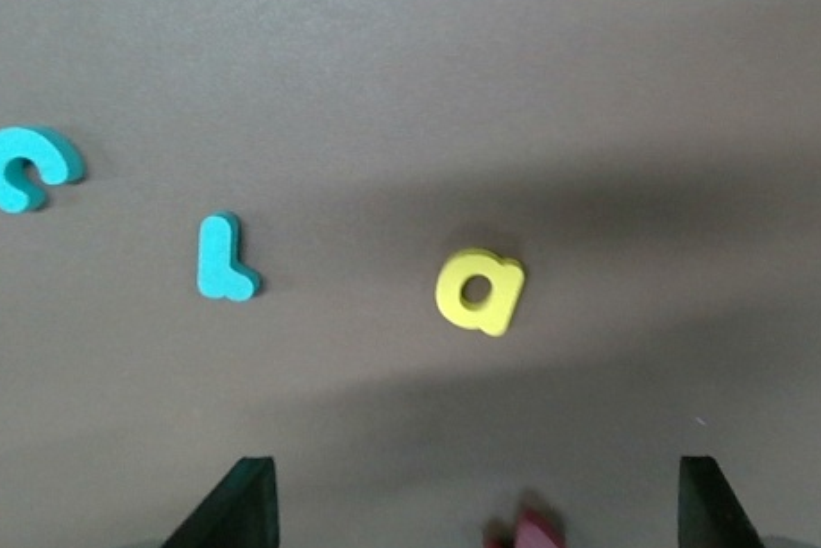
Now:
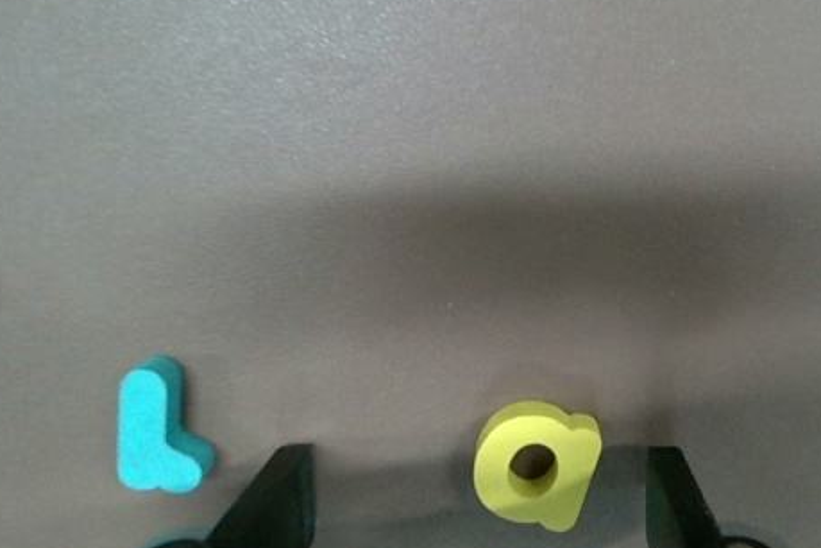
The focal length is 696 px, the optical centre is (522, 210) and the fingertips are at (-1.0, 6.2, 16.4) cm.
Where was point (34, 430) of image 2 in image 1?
[140, 257]
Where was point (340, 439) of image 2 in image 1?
[346, 273]
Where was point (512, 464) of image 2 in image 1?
[462, 287]
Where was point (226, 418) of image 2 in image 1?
[269, 255]
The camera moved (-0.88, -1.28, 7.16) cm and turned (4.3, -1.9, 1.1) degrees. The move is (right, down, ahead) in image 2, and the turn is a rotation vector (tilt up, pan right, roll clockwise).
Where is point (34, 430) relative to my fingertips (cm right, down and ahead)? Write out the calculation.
In image 1: (140, 257)
Lens distortion: small
Without the rotation = (140, 257) rotated by (-4.3, 1.9, -1.1) degrees = (168, 316)
Shift in x = 168 - 34 = 134 px
Pixels from centre = 168 - 522 = -354 px
Depth = (focal length · move right - pixels from centre · move ahead) / shift = (696 · (-0.88) - (-354) · 7.16) / 134 = (-612.48 - (-2534.64)) / 134 = 1922.16 / 134 = 14.3 cm
Right of the camera ≈ -10.2 cm
Down from the camera ≈ 4.6 cm
From the fingertips = (right, down, depth) - fingertips = (-10.2, 4.6, 14.3) - (-1.0, 6.2, 16.4) = (-9.2, -1.6, -2.1) cm
If I closed now, would that point be between the fingertips? no
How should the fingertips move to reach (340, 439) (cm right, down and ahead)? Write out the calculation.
In image 1: (346, 273)
Lens distortion: small
Without the rotation = (346, 273) rotated by (-4.3, 1.9, -1.1) degrees = (371, 329)
Shift in y = 329 - 439 = -110 px
Pixels from centre = 329 - 210 = 119 px
Depth = (focal length · move down - pixels from centre · move ahead) / shift = (696 · (-1.28) - 119 · 7.16) / (-110) = (-890.88 - 852.04) / (-110) = -1742.92 / (-110) = 15.8 cm
Right of the camera = (x - centre x) · depth / focal length = (340 - 522) · 15.8 / 696 = -4.1 cm
Down from the camera = (y - centre y) · depth / focal length = (439 - 210) · 15.8 / 696 = 5.2 cm
From the fingertips = (right, down, depth) - fingertips = (-4.1, 5.2, 15.8) - (-1.0, 6.2, 16.4) = (-3.1, -1.0, -0.6) cm
If I closed now, would that point be between the fingertips? maybe
